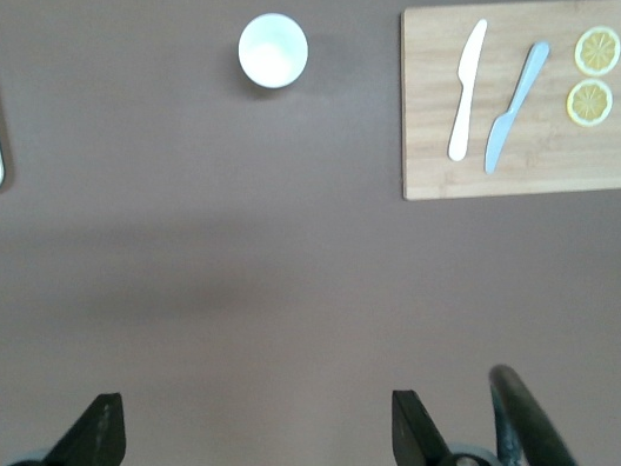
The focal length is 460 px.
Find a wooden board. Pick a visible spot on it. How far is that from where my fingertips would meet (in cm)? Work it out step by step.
Where the fingertips would meet: at (257, 398), depth ~ 16.4 cm
Wooden board: at (549, 154), depth ~ 59.4 cm
Ahead = object depth - fingertip depth = 59.4 - 16.4 = 43.0 cm
Right of the fingertips ~ 35.6 cm
Down from the fingertips ~ -16.2 cm
Total distance = sqrt(ahead**2 + right**2 + down**2) = sqrt(43.0**2 + 35.6**2 + (-16.2)**2) = 58.1 cm
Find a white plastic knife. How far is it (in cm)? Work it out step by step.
Pixel: (471, 53)
Edges: (454, 160), (476, 24)
Size in pixels = sqrt((476 - 454)**2 + (160 - 24)**2) = 138 px
Real size ~ 16.9 cm
Depth = focal length * real size / size in pixels = 460 * 16.9 / 138 = 56.3 cm
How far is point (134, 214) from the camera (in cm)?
60.5
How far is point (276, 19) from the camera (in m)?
0.496
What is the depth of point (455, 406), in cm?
66.6
